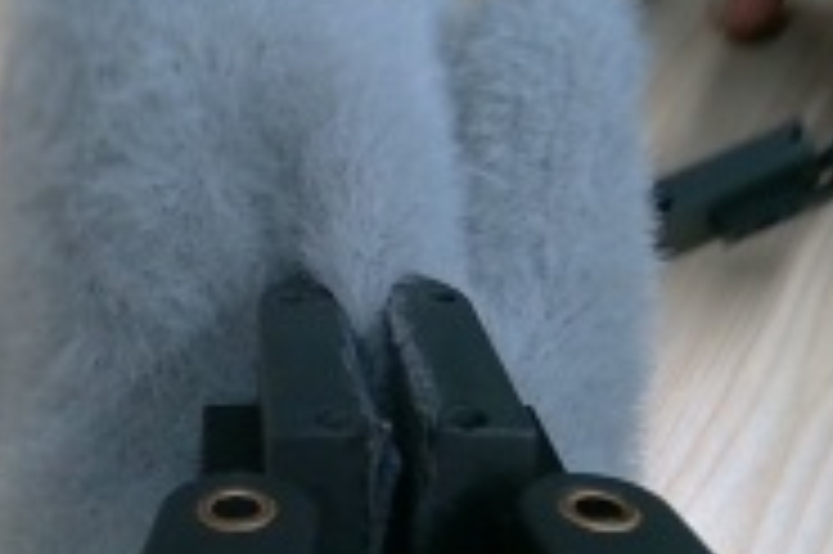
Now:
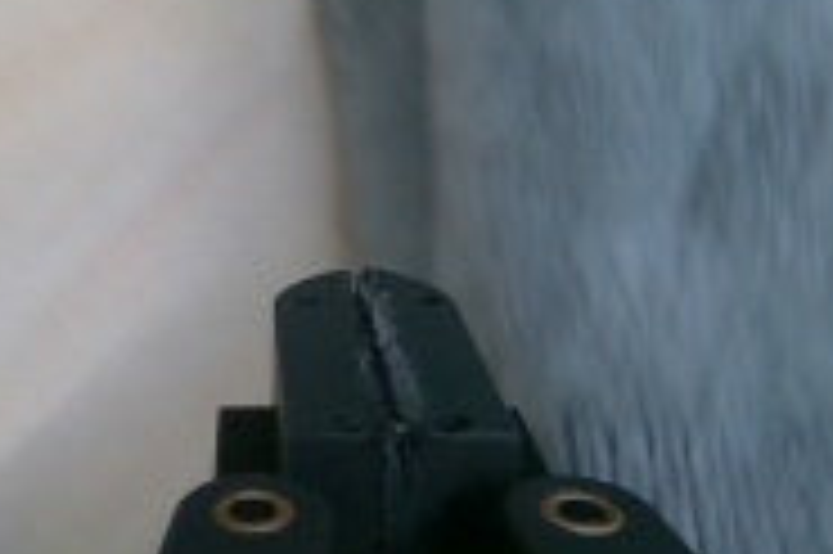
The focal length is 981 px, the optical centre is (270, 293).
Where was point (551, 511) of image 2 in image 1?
on the gripper
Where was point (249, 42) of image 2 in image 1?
out of view
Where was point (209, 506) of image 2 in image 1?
on the gripper
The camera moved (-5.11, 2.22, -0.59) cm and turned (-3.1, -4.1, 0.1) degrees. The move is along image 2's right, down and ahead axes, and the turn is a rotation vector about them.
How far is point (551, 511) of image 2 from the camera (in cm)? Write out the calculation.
Same point in image 1: it moves with the camera, so can't triangulate
Depth ≈ 7.4 cm
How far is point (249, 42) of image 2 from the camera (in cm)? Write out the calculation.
Same point in image 1: out of view, so can't triangulate
Depth ≈ 20.2 cm
